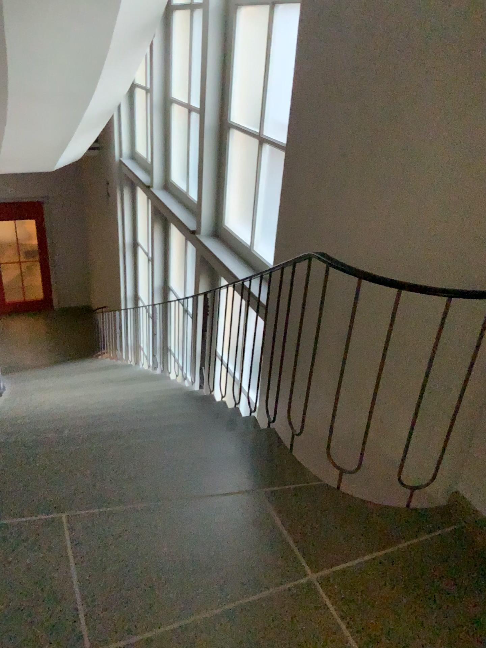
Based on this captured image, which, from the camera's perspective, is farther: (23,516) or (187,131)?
(187,131)

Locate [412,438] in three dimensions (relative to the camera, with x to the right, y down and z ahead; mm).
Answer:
(703, 499, 2232)

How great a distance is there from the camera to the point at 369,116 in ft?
7.71

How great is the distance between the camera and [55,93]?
4.92 meters

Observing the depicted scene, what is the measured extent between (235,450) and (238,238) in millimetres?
2716

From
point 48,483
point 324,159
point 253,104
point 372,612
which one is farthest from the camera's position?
point 253,104

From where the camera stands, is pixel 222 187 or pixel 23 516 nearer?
pixel 23 516

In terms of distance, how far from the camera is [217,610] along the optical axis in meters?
1.66

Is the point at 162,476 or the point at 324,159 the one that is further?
the point at 324,159

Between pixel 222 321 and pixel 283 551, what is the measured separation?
214cm

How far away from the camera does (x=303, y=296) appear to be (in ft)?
7.71

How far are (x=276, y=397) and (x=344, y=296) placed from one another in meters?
0.62

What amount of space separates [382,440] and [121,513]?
1204mm

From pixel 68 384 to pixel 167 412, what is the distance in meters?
1.82

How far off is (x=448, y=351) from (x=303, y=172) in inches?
53.2

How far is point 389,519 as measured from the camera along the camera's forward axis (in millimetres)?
2045

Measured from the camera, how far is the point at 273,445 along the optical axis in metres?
2.42

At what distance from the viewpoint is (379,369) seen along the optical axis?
2.46 metres

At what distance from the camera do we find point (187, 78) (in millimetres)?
4551

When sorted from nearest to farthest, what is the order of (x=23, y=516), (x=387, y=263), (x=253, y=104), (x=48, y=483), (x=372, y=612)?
(x=372, y=612) < (x=23, y=516) < (x=48, y=483) < (x=387, y=263) < (x=253, y=104)

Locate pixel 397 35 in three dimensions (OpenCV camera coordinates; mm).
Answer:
(610, -1104, 2123)

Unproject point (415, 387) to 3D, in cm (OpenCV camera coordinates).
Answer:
(73, 30, 227)

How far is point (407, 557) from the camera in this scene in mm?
1883
